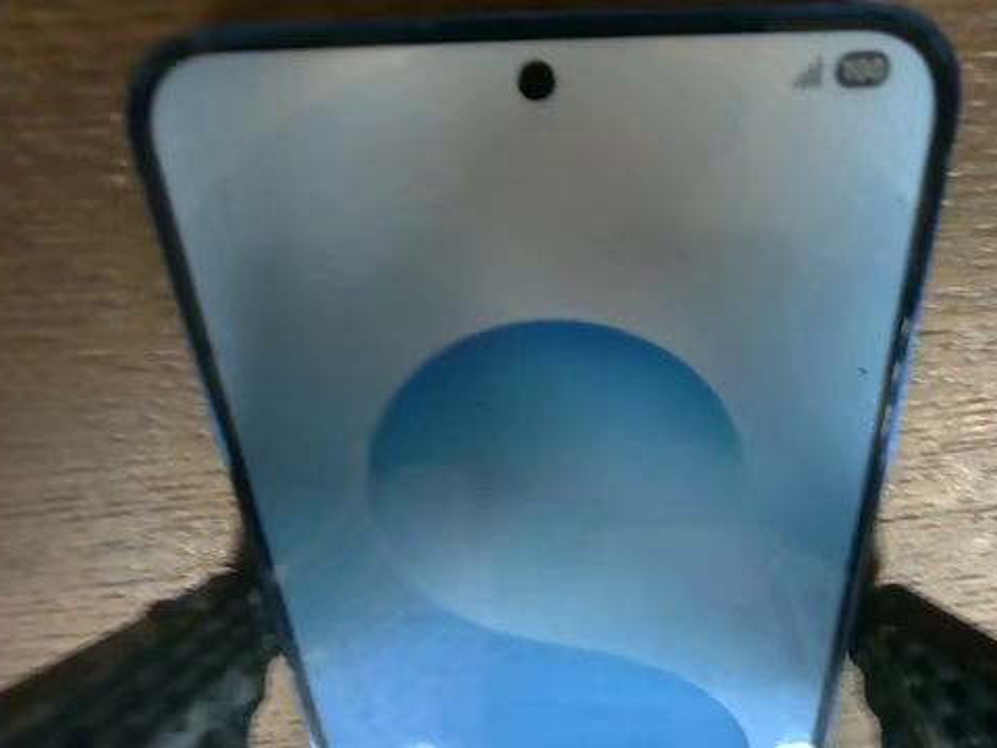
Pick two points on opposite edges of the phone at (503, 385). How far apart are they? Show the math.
Physical size ~ 7.8 cm
Edges: (209, 393), (903, 375)
Apparent size = sqrt((903 - 209)**2 + (393 - 375)**2) = 694 px
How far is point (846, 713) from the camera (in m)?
0.11
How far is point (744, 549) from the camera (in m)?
0.08
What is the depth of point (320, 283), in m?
0.07
